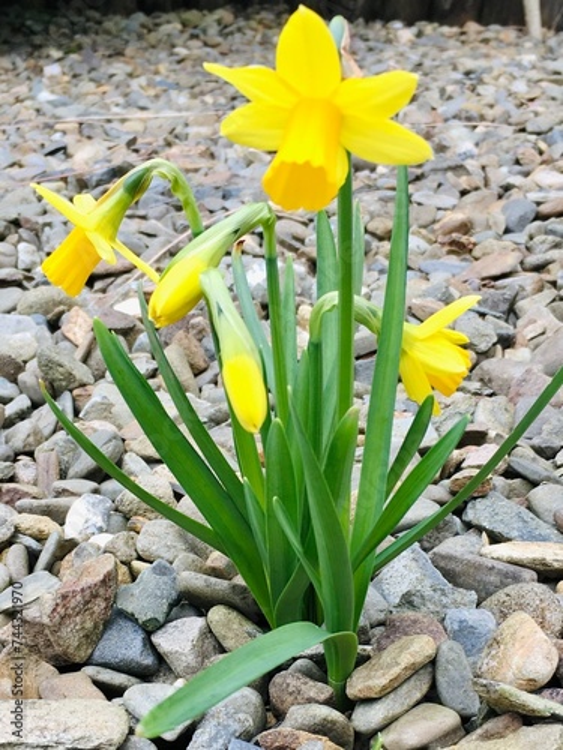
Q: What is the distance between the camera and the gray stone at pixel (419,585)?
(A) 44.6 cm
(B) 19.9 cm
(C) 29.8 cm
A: (A)
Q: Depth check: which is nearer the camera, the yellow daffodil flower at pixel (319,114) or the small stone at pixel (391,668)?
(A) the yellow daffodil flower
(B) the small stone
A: (A)
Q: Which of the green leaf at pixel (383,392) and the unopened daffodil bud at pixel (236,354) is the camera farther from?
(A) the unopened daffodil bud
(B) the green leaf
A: (B)
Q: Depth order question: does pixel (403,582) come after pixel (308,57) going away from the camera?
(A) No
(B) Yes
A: (B)
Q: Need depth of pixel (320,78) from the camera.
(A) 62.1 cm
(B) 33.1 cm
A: (B)
